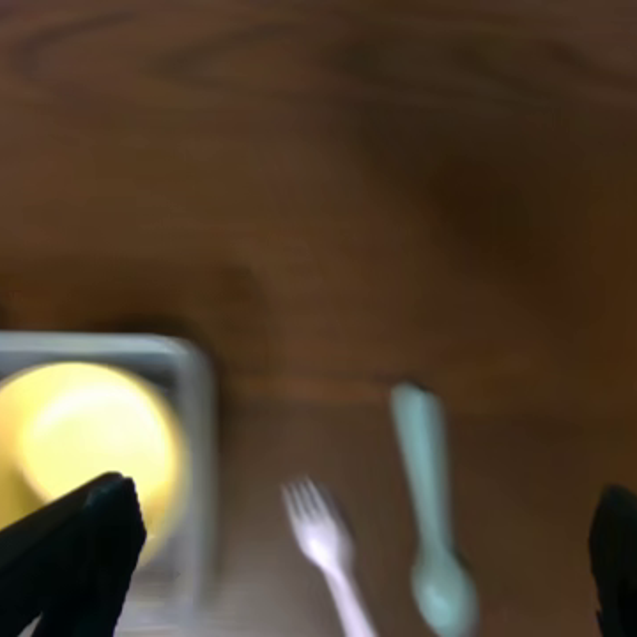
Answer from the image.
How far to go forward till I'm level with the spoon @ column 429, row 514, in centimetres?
I'd say 22.2 centimeters.
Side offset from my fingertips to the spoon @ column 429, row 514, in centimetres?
4.6 centimeters right to line up with the spoon @ column 429, row 514.
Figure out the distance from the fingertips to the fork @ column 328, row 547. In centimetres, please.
29.7 centimeters.
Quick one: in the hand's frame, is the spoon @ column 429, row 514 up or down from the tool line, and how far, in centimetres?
The gripper's vertical error to the spoon @ column 429, row 514, expressed in its own frame, is 20.7 centimeters down.
